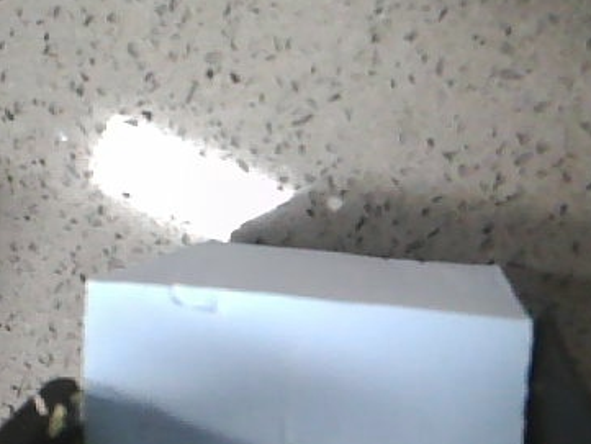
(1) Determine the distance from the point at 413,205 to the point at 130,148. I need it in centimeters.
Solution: approx. 6.3 centimetres
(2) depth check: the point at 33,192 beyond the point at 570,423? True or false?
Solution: true
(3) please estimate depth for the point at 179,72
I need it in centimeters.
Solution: approx. 17.3 centimetres
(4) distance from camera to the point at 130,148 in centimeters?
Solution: approx. 17.8 centimetres
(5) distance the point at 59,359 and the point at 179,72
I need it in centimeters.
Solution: approx. 7.2 centimetres
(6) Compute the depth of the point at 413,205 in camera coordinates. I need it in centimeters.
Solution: approx. 16.6 centimetres
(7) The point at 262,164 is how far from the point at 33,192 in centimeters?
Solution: approx. 5.5 centimetres
